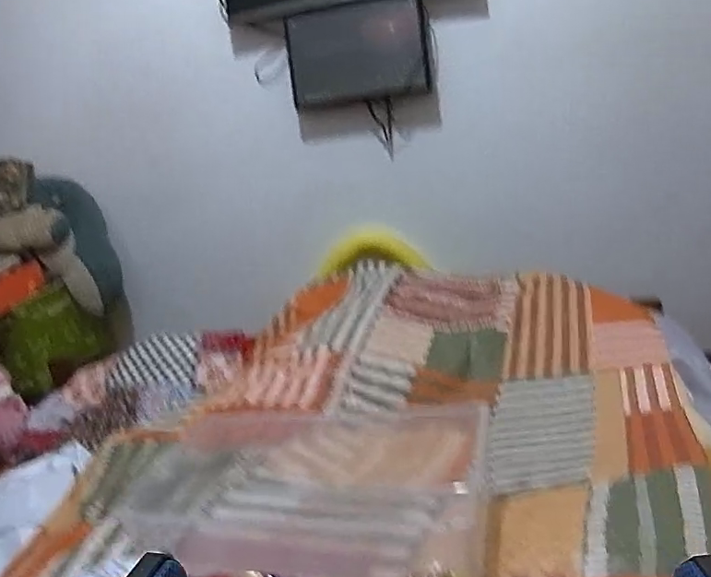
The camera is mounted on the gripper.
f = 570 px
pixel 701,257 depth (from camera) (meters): 1.57
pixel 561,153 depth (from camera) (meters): 1.57
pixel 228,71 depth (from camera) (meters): 1.67
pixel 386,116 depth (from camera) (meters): 1.63
